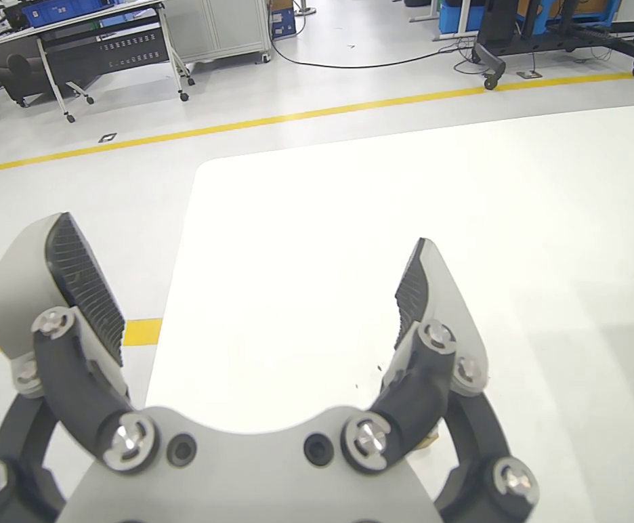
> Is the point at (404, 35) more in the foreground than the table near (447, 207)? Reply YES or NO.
NO.
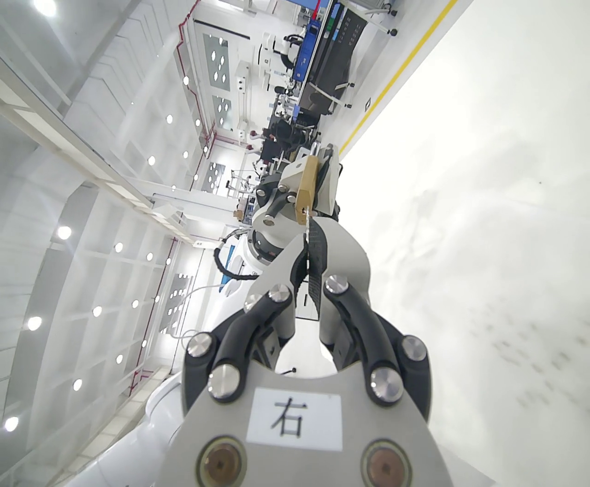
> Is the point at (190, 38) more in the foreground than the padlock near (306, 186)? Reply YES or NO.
NO.
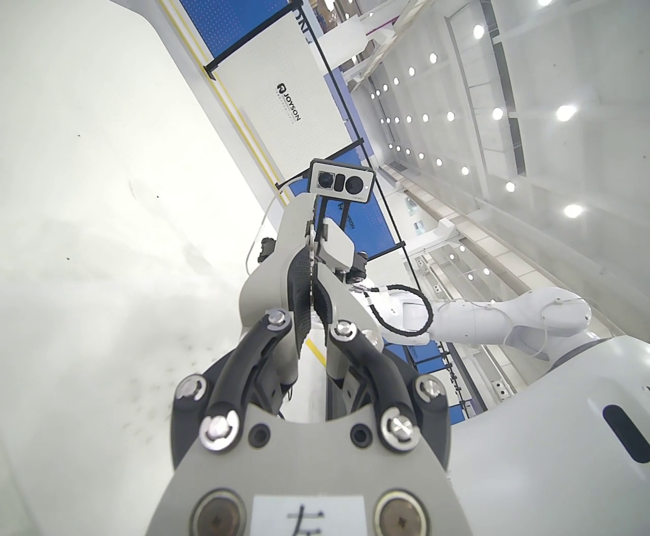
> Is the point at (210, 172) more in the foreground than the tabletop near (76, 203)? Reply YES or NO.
NO.
